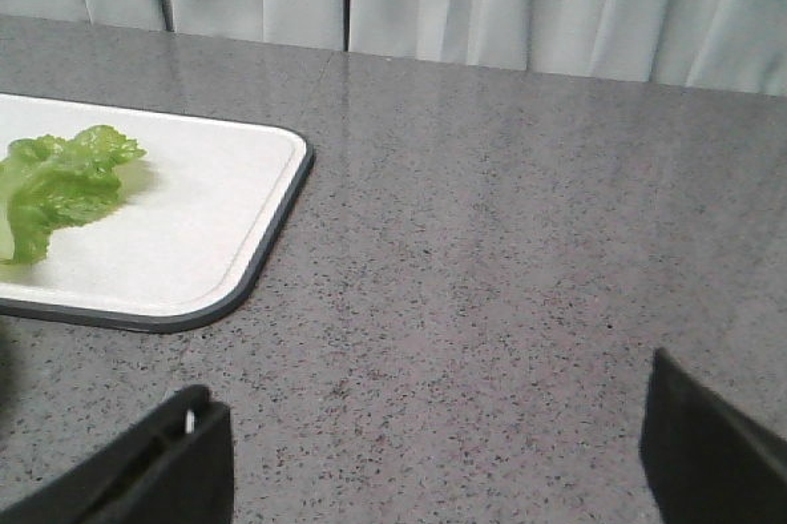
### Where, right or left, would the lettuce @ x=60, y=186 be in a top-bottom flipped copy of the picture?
Left

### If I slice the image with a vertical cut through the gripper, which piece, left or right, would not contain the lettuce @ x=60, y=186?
Right

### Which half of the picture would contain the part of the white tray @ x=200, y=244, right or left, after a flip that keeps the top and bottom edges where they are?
Right

